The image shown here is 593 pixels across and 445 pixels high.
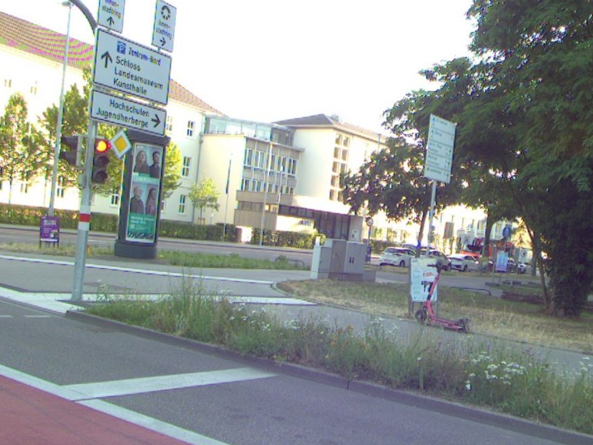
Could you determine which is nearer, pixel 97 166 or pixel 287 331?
pixel 287 331

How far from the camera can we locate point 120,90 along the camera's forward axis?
12.9m

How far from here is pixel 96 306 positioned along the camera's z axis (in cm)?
1115

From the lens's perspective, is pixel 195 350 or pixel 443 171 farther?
pixel 443 171

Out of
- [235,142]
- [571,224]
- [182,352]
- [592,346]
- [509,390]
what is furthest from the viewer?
[235,142]

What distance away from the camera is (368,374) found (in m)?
8.08

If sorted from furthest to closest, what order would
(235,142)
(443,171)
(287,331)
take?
(235,142) > (443,171) > (287,331)

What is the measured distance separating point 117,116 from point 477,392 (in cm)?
852

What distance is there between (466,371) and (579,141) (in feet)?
34.2

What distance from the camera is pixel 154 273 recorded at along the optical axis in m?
20.0

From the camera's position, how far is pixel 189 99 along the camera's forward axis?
3049 inches

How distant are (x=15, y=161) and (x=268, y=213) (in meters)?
25.4

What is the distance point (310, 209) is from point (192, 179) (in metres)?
17.4

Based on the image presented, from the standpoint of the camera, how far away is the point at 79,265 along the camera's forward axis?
67.5 feet

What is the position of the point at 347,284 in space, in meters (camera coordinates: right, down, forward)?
(1.70, 1.97, 22.11)

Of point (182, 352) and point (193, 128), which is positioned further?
point (193, 128)

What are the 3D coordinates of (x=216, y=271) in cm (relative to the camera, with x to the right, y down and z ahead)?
(-277, 165, 2346)

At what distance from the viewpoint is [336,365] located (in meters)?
8.34

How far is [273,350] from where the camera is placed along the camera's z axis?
883 centimetres

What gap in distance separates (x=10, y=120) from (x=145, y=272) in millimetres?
31525

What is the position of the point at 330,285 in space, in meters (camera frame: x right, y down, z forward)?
(1.04, 1.86, 20.53)

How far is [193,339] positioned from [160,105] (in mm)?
5822

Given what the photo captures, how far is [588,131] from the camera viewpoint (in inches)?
565
